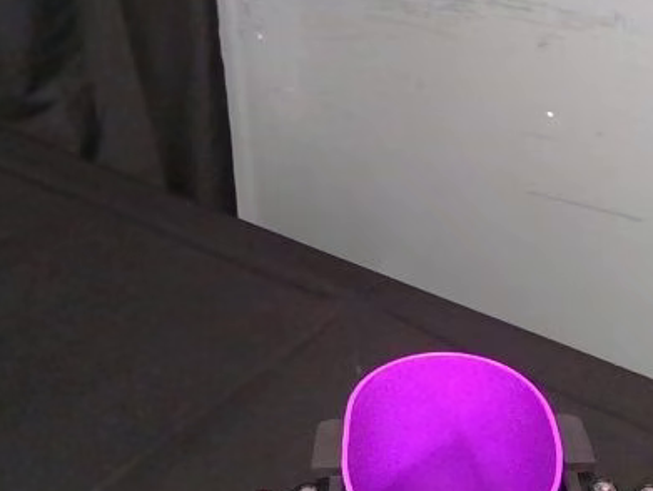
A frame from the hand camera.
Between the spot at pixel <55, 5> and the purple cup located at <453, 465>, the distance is 0.79 m.
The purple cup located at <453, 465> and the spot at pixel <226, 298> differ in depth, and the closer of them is the purple cup located at <453, 465>.
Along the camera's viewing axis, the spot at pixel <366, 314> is 0.43 m out.
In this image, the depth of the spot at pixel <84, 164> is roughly 0.67 m.
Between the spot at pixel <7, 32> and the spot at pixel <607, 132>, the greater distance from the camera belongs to the spot at pixel <7, 32>.
